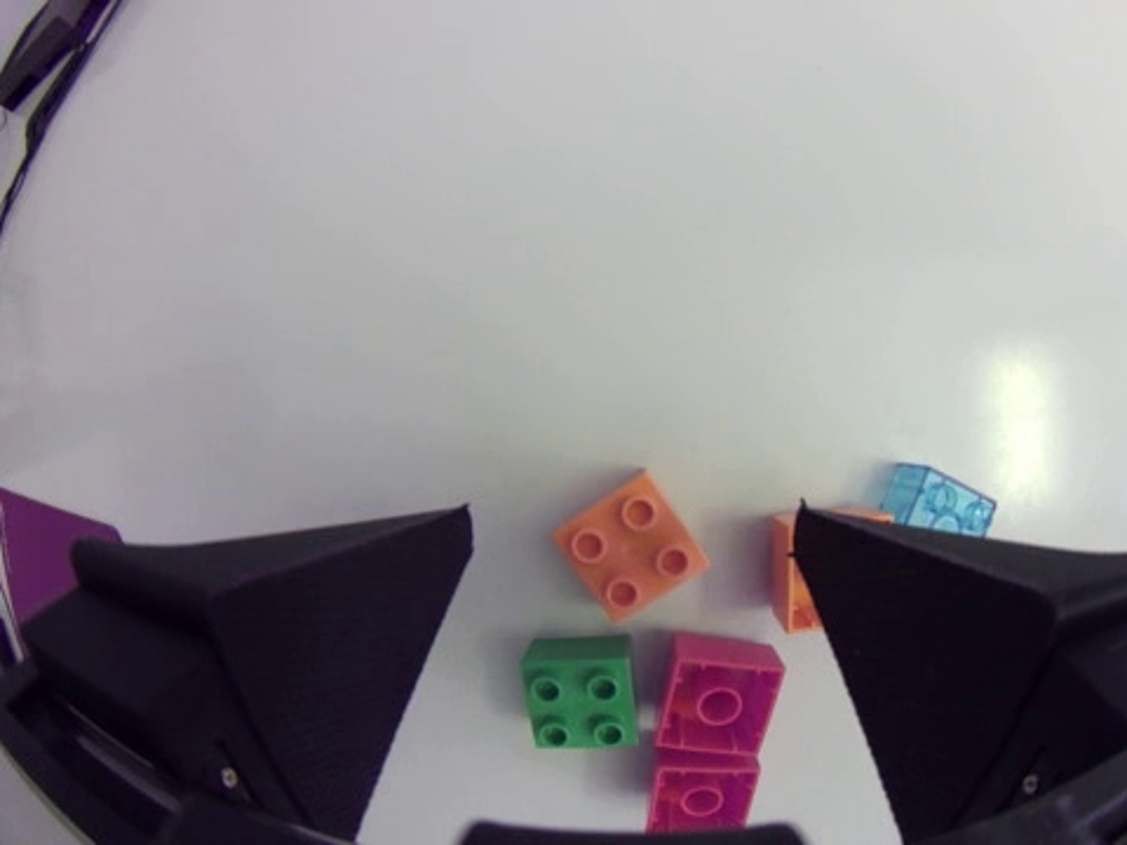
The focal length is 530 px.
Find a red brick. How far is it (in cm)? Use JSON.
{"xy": [719, 691], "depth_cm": 13.4}
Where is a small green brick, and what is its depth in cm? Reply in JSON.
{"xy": [583, 693], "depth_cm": 13.3}
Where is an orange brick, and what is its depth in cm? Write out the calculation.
Location: (630, 541)
Opposite edges: (582, 581), (677, 516)
Span in pixels = sqrt((677 - 582)^2 + (581 - 516)^2) = 115 px
Physical span ≈ 3.2 cm
Depth = focal length * physical span / span in pixels = 530 * 3.2 / 115 = 14.7 cm
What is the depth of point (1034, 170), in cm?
16.2
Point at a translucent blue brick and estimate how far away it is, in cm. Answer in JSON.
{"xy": [940, 498], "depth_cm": 13.4}
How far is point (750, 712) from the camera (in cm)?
13.2
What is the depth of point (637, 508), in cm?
14.0
